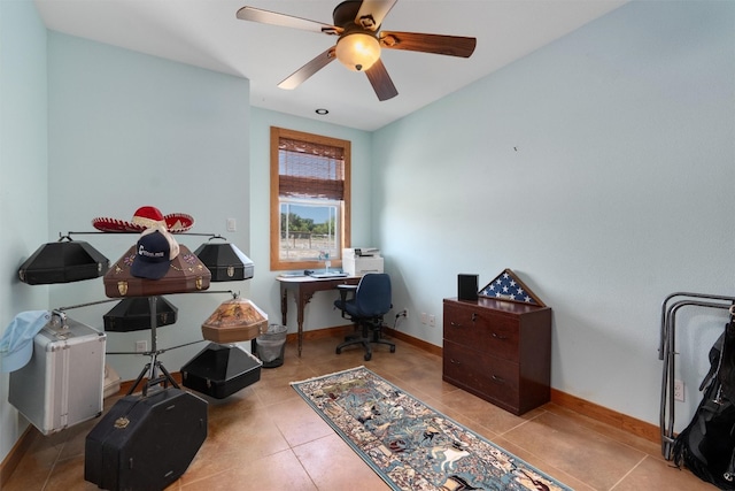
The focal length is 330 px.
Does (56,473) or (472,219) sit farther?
(472,219)

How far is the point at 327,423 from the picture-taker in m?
2.21

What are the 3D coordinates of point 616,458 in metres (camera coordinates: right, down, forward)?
(1.42, 1.22, 1.88)

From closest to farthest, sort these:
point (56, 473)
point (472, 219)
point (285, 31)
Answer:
point (56, 473)
point (285, 31)
point (472, 219)

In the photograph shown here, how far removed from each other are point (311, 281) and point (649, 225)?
2.90 m

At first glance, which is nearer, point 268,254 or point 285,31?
point 285,31

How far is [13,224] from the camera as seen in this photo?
185cm

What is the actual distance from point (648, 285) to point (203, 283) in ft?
9.06

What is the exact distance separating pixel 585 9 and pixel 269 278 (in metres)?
3.69

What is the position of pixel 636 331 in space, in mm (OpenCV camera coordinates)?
(1734, 554, 2113)

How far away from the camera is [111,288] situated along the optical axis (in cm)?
176

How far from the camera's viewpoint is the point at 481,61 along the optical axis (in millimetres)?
2785

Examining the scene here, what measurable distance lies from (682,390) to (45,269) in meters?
3.69

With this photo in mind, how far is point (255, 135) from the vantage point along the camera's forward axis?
12.4ft

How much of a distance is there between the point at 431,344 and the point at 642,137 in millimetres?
2619

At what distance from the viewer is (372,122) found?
168 inches

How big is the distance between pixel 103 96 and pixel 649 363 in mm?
4343

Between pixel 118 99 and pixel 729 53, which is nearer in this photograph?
pixel 729 53

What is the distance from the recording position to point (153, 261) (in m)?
1.82

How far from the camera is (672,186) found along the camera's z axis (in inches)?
77.3

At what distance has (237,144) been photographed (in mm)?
3117

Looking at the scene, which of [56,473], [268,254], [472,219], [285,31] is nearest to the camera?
[56,473]

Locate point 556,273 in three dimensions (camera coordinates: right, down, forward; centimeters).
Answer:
(146, 21, 254)
